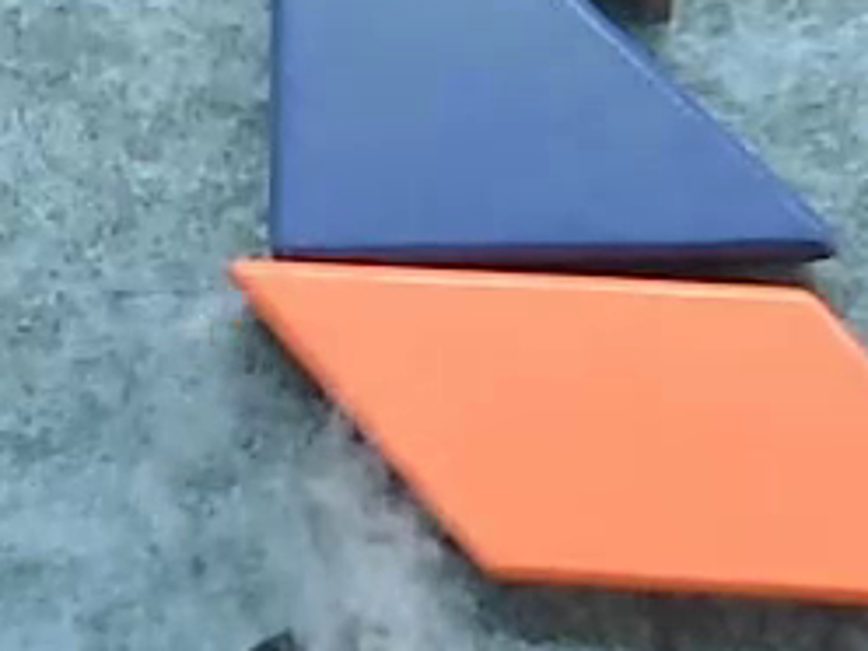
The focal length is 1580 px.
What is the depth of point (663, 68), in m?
0.130
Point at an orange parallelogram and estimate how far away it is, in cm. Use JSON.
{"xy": [670, 435], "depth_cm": 12.5}
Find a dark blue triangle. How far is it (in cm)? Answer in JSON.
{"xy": [456, 75], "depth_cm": 13.0}
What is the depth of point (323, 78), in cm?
13.1
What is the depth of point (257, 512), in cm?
13.6
